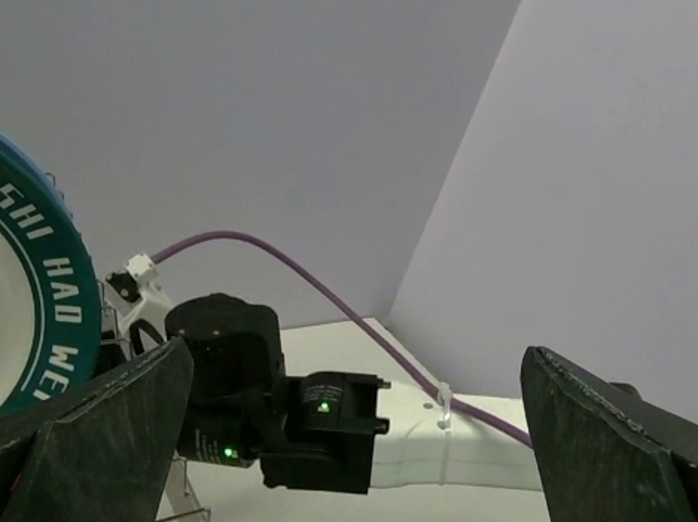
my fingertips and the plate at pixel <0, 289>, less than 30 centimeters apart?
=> yes
